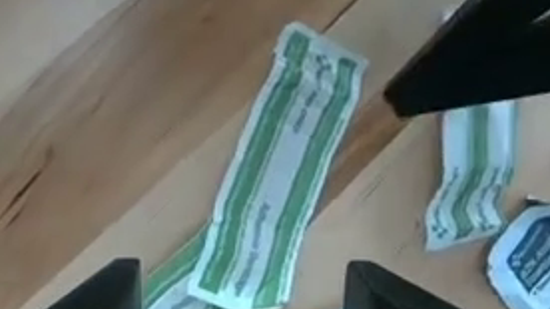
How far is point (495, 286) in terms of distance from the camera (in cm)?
25.0

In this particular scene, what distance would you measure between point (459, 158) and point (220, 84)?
0.313 feet

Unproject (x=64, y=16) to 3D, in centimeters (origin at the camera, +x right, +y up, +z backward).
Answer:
(-5.3, 3.5, -15.8)

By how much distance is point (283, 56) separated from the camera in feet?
0.638

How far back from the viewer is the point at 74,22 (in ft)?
0.525

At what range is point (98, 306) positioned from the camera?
8.1 cm

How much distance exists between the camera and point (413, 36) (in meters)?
0.222

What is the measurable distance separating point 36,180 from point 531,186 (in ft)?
0.608

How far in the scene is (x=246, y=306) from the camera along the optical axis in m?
0.191

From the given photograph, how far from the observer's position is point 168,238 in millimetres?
177

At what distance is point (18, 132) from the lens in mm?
154

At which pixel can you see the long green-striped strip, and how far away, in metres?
(270, 166), 0.194 metres

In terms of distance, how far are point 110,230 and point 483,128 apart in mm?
138

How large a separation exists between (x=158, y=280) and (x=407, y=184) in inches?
3.67

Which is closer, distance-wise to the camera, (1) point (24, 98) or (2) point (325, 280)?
(1) point (24, 98)

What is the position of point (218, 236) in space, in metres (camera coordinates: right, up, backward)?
(-0.017, -0.024, -0.185)

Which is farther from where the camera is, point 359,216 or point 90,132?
point 359,216

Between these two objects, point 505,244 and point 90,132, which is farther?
point 505,244
